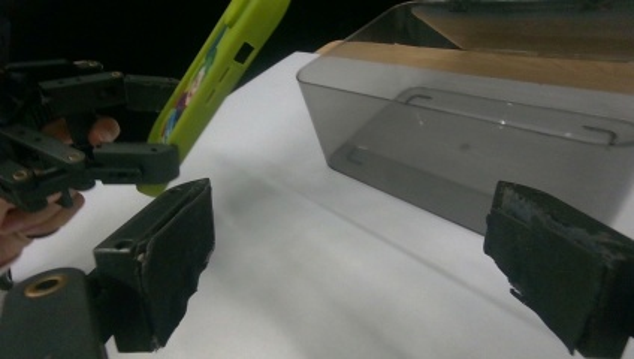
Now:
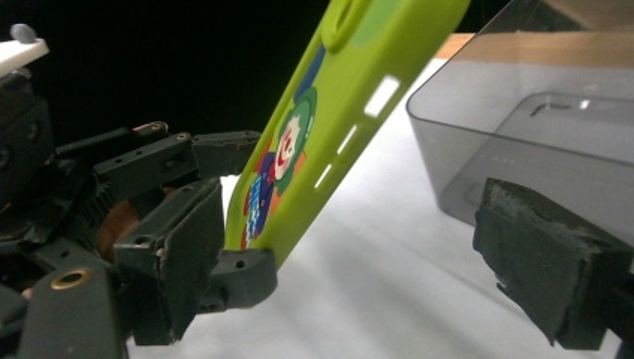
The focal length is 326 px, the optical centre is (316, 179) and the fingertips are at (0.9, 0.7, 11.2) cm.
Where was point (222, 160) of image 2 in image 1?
[147, 97]
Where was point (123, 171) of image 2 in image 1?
[64, 91]
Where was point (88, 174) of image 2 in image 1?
[34, 88]
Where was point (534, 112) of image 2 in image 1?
[408, 100]
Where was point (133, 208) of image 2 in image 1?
[68, 127]
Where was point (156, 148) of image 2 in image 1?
[93, 79]
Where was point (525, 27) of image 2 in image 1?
[398, 41]
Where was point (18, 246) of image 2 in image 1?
out of view
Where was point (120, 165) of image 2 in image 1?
[62, 86]
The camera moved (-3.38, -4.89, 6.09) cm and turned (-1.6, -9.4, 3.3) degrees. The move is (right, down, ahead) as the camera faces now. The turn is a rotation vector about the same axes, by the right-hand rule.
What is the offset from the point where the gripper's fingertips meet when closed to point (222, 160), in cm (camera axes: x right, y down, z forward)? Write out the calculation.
Same point in image 1: (147, 97)
Lens distortion: small
Without the rotation = (147, 97) rotated by (1.6, 9.4, -3.3) degrees = (205, 101)
Disparity in y = 101 − 160 = -59 px
Pixels from centre = 101 − 179 = -78 px
Depth = (focal length × move down − pixels from centre × move ahead) / disparity = (326 × (-4.89) − (-78) × 6.09) / (-59) = (-1594.14 − (-475.02)) / (-59) = -1119.12 / (-59) = 19.0 cm
Right of the camera = (x − centre x) × depth / focal length = (222 − 316) × 19.0 / 326 = -5.5 cm
Down from the camera = (y − centre y) × depth / focal length = (160 − 179) × 19.0 / 326 = -1.1 cm
Offset = (right, down, depth) − fingertips = (-5.5, -1.1, 19.0) − (0.9, 0.7, 11.2) = (-6.4, -1.8, 7.8) cm
Between the fingers? no
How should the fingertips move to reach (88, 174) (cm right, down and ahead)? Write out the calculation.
Same point in image 1: (34, 88)
Lens distortion: small
Without the rotation = (34, 88) rotated by (1.6, 9.4, -3.3) degrees = (111, 102)
Disparity in y = 102 − 174 = -72 px
Pixels from centre = 102 − 179 = -77 px
Depth = (focal length × move down − pixels from centre × move ahead) / disparity = (326 × (-4.89) − (-77) × 6.09) / (-72) = (-1594.14 − (-468.93)) / (-72) = -1125.21 / (-72) = 15.6 cm
Right of the camera = (x − centre x) × depth / focal length = (88 − 316) × 15.6 / 326 = -10.9 cm
Down from the camera = (y − centre y) × depth / focal length = (174 − 179) × 15.6 / 326 = -0.2 cm
Offset = (right, down, depth) − fingertips = (-10.9, -0.2, 15.6) − (0.9, 0.7, 11.2) = (-11.8, -0.9, 4.4) cm
Between the fingers? no
